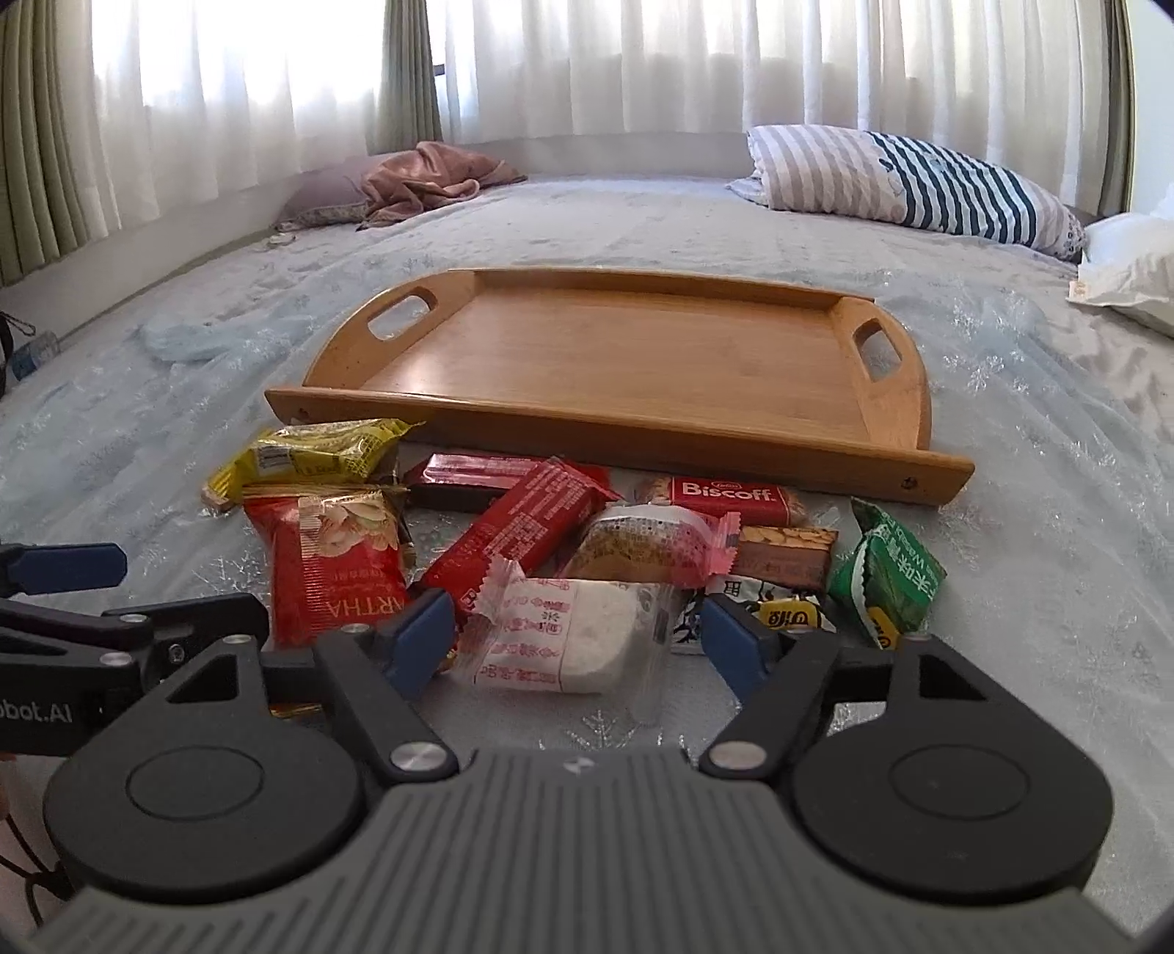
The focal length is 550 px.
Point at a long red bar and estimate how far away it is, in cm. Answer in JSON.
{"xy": [529, 529], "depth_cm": 18.8}
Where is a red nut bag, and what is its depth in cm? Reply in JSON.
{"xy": [331, 566], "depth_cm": 15.6}
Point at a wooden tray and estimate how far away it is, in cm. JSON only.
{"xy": [624, 360], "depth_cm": 33.2}
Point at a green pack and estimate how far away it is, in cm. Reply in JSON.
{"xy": [892, 580], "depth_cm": 15.2}
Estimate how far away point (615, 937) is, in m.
0.032
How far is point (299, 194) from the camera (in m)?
1.159
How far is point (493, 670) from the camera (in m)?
0.147
